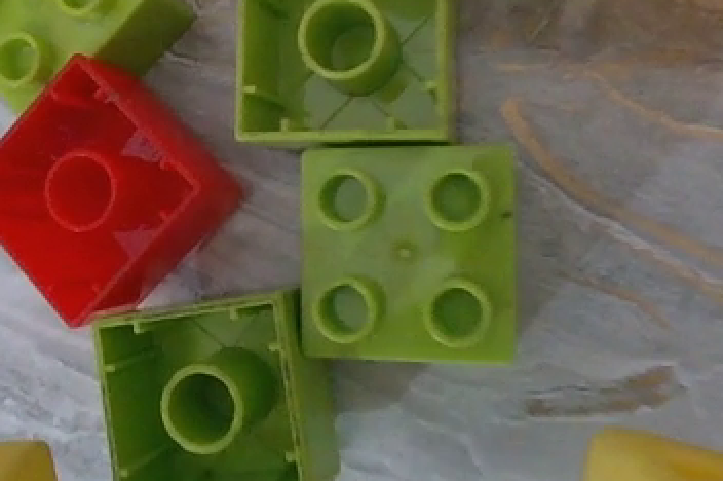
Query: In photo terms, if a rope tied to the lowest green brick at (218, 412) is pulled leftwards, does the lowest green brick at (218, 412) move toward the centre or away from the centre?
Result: away from the centre
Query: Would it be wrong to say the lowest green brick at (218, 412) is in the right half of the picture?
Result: yes
